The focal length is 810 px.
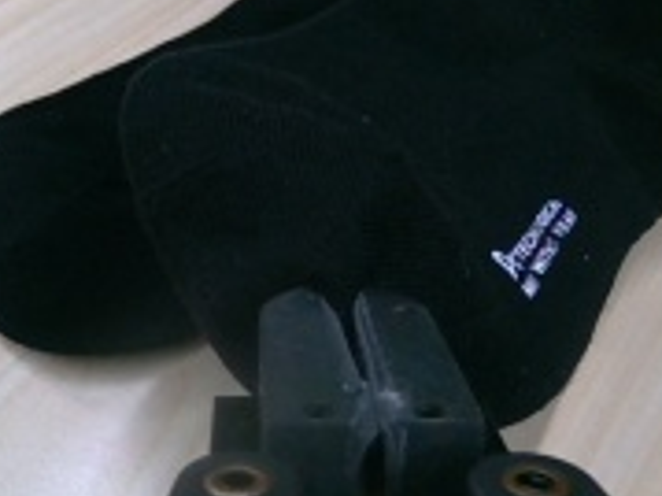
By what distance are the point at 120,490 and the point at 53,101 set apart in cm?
10.7

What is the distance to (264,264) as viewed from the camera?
0.399 ft

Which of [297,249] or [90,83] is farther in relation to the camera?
[90,83]

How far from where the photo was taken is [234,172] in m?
0.125

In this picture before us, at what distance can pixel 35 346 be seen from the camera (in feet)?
0.589

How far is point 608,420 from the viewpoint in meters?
0.202

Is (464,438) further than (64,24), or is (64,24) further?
(64,24)

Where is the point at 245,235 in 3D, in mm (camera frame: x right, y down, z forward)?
(-13, -2, 123)

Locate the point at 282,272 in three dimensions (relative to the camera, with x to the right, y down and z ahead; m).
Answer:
(-0.008, 0.004, 0.121)

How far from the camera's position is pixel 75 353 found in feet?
0.594

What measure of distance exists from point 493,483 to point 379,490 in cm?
1.3

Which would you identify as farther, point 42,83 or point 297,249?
point 42,83

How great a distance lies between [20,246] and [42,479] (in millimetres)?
54

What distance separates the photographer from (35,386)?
176 millimetres

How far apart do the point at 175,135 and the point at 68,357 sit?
0.262 feet

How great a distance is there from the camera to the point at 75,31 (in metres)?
0.237

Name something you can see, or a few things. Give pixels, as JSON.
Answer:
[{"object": "cloth", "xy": [434, 138]}]

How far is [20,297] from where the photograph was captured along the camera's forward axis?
0.588ft
